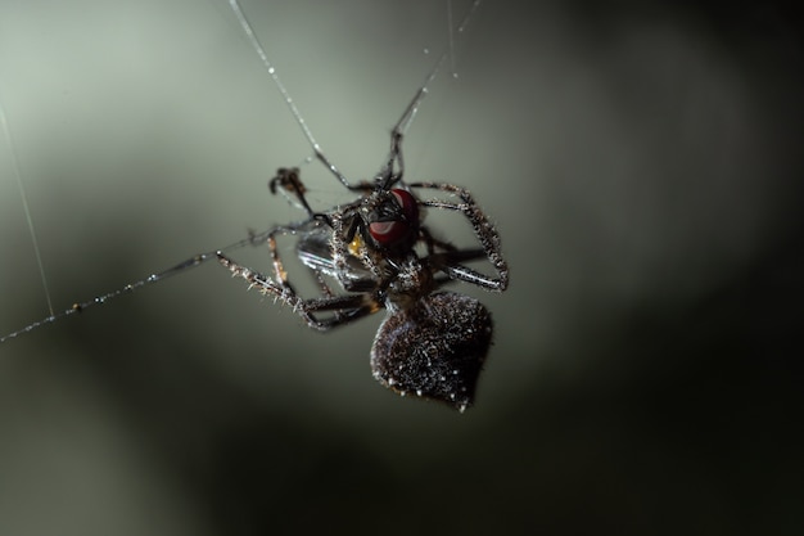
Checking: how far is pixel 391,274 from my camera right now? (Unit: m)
0.053m.
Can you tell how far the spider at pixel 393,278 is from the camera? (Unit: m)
0.053m.
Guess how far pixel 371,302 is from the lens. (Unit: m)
0.055m.
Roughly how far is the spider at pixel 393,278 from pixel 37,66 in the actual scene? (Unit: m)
0.035m.
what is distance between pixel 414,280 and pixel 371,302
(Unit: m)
0.003m.
